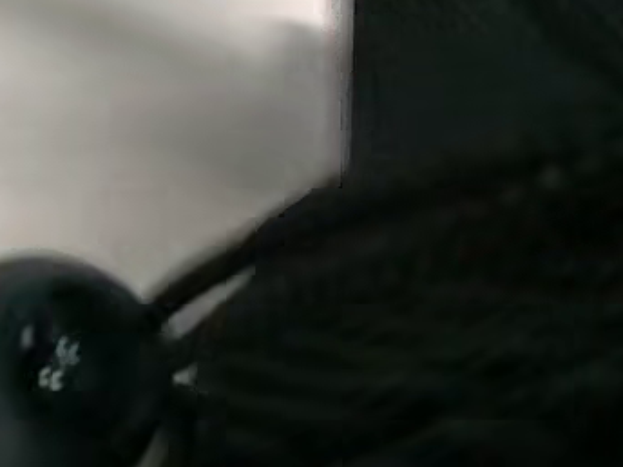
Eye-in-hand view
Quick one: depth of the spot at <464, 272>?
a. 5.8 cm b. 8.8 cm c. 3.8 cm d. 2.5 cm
b.
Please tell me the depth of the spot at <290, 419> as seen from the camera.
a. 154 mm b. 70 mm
b.
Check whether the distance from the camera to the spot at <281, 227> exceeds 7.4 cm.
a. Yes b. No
a.
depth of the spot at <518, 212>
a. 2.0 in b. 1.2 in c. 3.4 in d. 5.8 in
c.
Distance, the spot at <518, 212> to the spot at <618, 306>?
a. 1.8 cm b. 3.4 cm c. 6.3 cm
a.
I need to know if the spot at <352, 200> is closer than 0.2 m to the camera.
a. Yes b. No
a.
